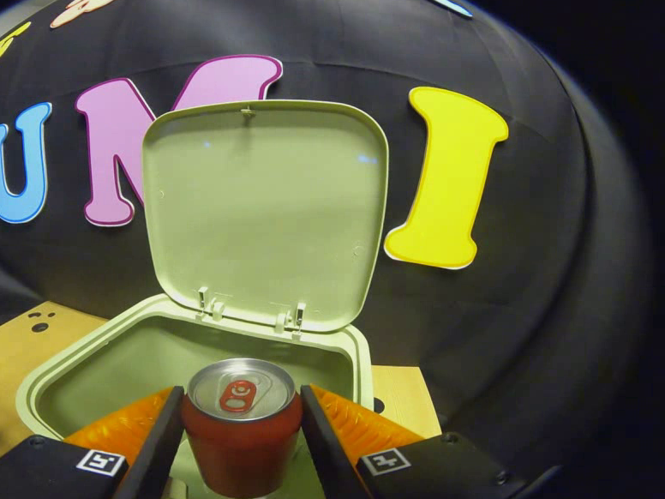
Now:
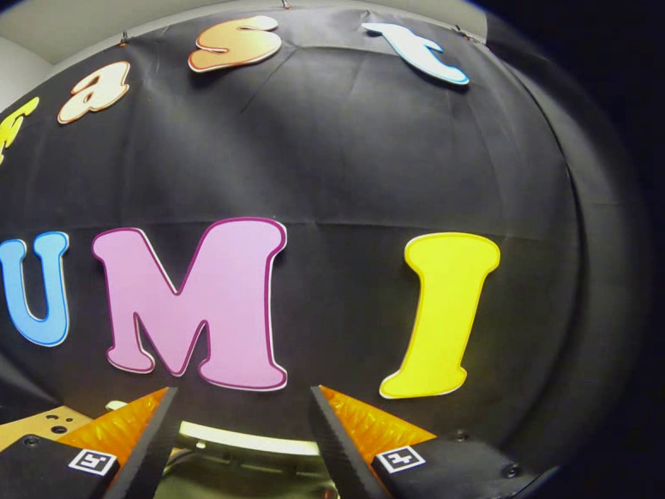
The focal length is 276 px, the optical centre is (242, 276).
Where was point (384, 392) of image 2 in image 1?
[389, 249]
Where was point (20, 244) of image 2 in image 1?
[3, 127]
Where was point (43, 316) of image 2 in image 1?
[21, 190]
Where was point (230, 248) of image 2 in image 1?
[220, 80]
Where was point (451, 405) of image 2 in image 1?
[457, 286]
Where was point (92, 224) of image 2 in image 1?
[78, 87]
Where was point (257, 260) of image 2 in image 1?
[250, 89]
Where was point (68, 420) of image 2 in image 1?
[50, 315]
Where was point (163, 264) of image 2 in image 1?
[149, 103]
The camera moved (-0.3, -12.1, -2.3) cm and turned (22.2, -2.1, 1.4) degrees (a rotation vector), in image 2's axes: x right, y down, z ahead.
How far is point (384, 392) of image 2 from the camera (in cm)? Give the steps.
Match in image 1: (389, 249)
Lens distortion: too large to triangulate
Estimated depth ≈ 35.9 cm
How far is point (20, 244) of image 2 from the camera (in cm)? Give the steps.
Match in image 1: (3, 127)
Lens distortion: too large to triangulate
Estimated depth ≈ 50.0 cm
